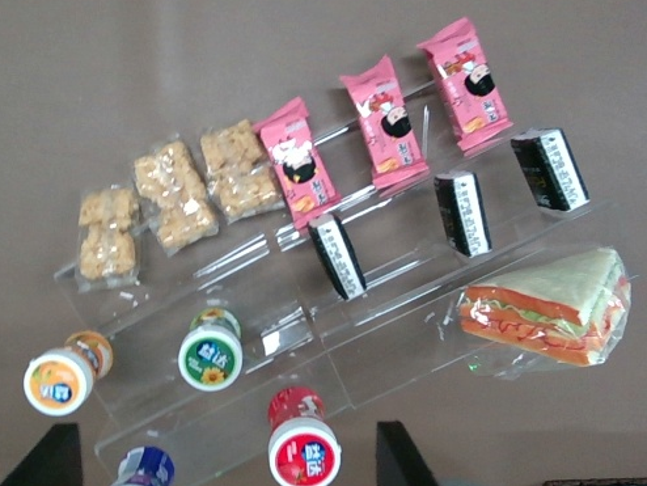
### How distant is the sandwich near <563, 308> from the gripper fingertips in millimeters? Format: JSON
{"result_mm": 300}

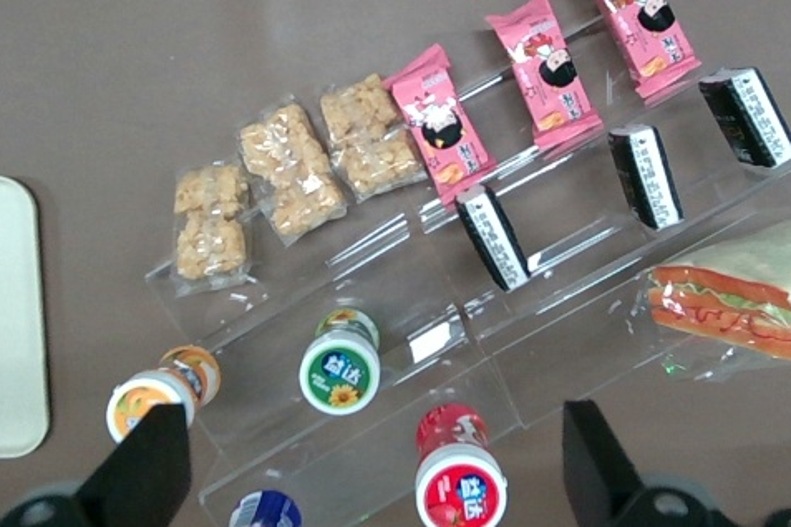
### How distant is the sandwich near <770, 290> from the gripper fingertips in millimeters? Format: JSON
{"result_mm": 295}

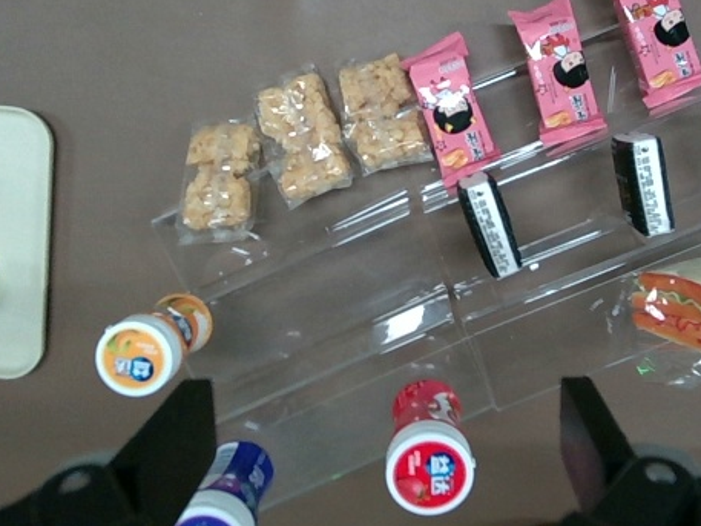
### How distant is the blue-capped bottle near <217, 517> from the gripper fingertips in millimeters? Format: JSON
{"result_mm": 284}

